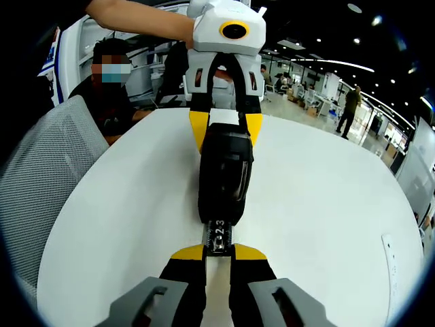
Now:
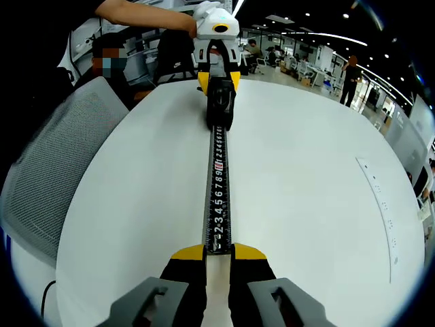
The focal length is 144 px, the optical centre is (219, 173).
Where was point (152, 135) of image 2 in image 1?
[122, 205]
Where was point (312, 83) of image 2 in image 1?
[318, 113]
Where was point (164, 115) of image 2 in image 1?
[145, 167]
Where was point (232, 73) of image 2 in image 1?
[248, 116]
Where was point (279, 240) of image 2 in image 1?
out of view
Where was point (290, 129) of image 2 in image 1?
[320, 209]
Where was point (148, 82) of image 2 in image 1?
[150, 101]
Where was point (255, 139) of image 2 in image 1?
[274, 240]
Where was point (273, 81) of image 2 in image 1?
[279, 111]
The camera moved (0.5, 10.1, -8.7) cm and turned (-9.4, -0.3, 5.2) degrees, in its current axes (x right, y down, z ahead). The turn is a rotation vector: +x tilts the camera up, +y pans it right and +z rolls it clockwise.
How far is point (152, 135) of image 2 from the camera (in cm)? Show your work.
Same point in image 1: (122, 205)
Lens distortion: too large to triangulate
Depth by eye ~ 24.8 cm
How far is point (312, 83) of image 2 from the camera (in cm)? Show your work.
Same point in image 1: (318, 113)
Lens distortion: too large to triangulate
Depth by eye ~ 291.8 cm
